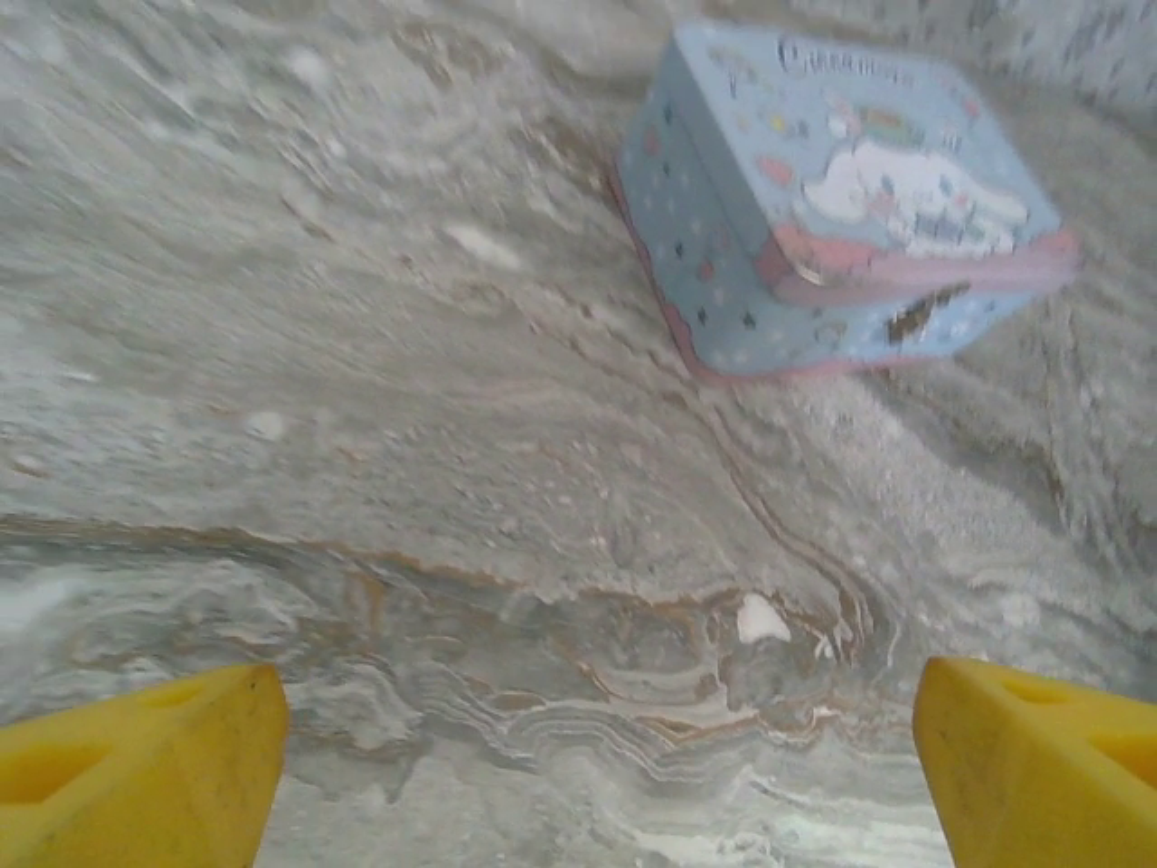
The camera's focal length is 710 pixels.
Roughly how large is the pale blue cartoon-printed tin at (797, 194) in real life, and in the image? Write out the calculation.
Physical size ≈ 18.7 cm
Opposite edges: (623, 208), (1030, 176)
Size in the image = √((1030 - 623)² + (208 - 176)²) = 408 px
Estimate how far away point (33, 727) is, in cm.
7.2
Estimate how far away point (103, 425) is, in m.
0.205
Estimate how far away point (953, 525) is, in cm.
31.1
